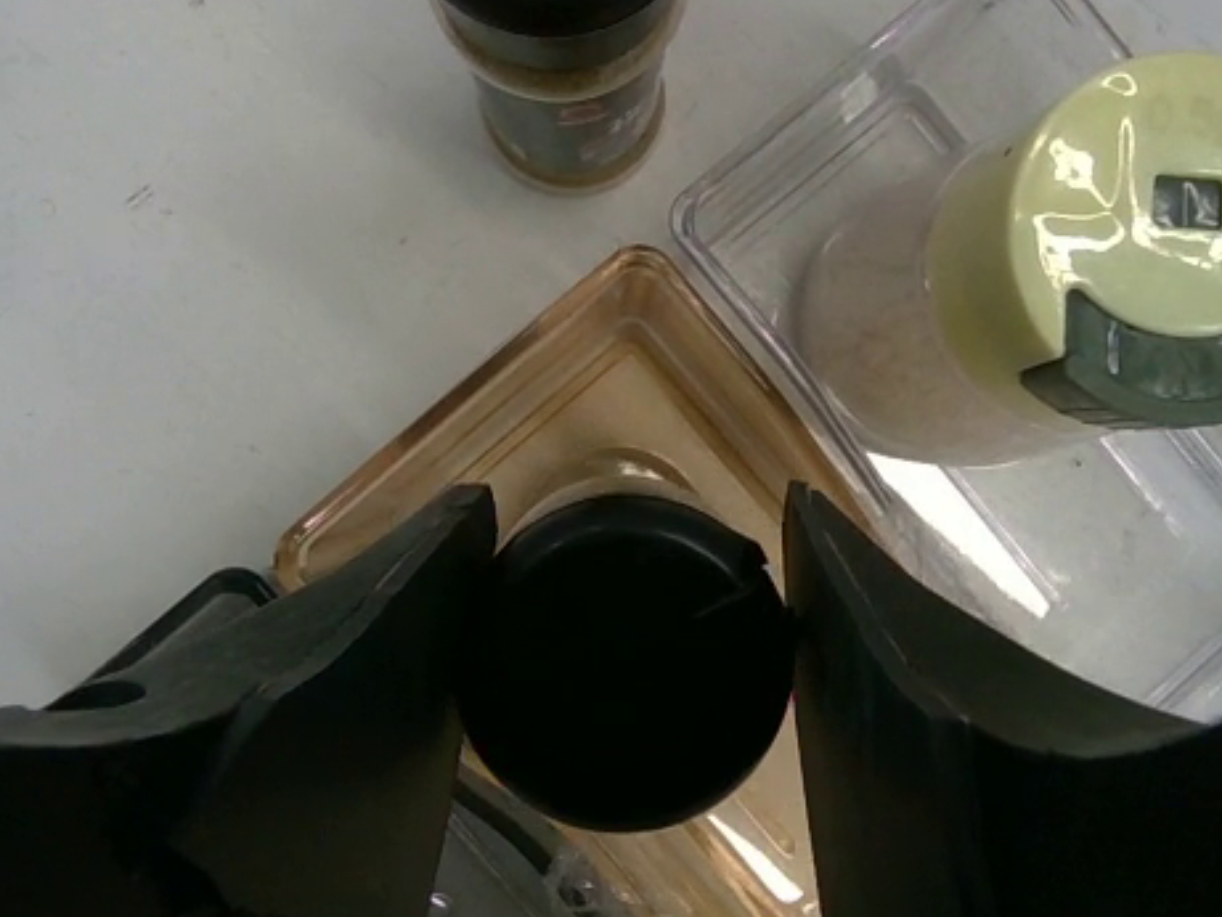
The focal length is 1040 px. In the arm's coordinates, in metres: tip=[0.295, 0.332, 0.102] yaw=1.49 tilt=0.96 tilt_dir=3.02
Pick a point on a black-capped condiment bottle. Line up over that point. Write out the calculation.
Black-capped condiment bottle: at (629, 663)
Spot straight below the gripper: (635, 515)
Offset right in the image ≈ -0.002 m
Offset up in the image ≈ -0.016 m
Image right, in the arm's axes = (cos(yaw), sin(yaw)) = (cos(1.49), sin(1.49)) = (0.081, 0.997)
Image up, in the arm's axes = (-sin(yaw), cos(yaw)) = (-0.997, 0.081)
Move = offset right * image right + offset up * image up = -0.002 * (0.081, 0.997) + (-0.016) * (-0.997, 0.081) = (0.016, -0.003) m
Target = tip + move = (0.295, 0.332) + (0.016, -0.003) = (0.311, 0.329) m
Distance to move = sqrt(0.016^2 + (-0.003)^2) = 0.016 m
Lined up before the move (within 0.02 m)? 0.016 < 0.02, so yes
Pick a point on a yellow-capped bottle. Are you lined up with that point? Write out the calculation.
Yellow-capped bottle: at (1149, 255)
Spot straight below the gripper: (635, 515)
Offset right in the image ≈ 0.062 m
Offset up in the image ≈ 0.033 m
Image right, in the arm's axes = (cos(yaw), sin(yaw)) = (cos(1.49), sin(1.49)) = (0.081, 0.997)
Image up, in the arm's axes = (-sin(yaw), cos(yaw)) = (-0.997, 0.081)
Move = offset right * image right + offset up * image up = 0.062 * (0.081, 0.997) + 0.033 * (-0.997, 0.081) = (-0.028, 0.064) m
Target = tip + move = (0.295, 0.332) + (-0.028, 0.064) = (0.267, 0.396) m
Distance to move = sqrt((-0.028)^2 + 0.064^2) = 0.070 m
Lined up (within 0.02 m)? 0.070 >= 0.02, so no
